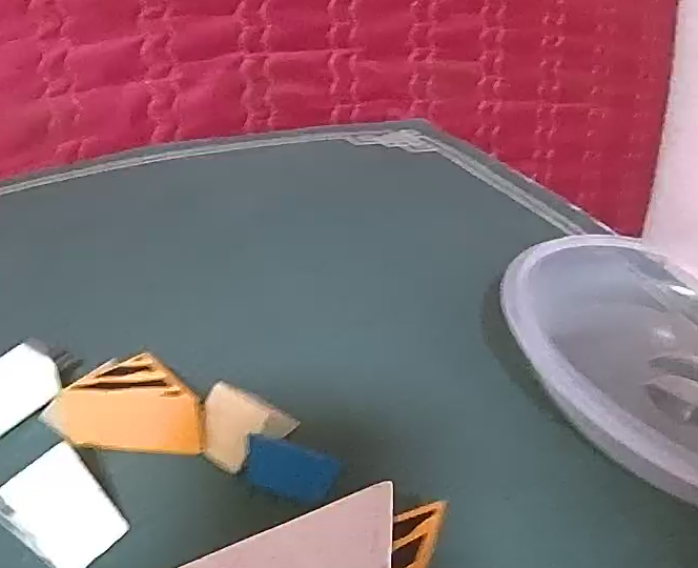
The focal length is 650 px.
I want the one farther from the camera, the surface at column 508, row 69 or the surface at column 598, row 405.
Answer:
surface at column 508, row 69
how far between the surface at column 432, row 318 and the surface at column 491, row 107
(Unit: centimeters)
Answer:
52.4
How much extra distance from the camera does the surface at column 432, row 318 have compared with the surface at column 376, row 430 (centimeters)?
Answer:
8.4
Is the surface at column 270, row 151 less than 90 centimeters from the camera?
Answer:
Yes
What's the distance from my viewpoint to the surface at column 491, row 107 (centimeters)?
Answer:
79.5
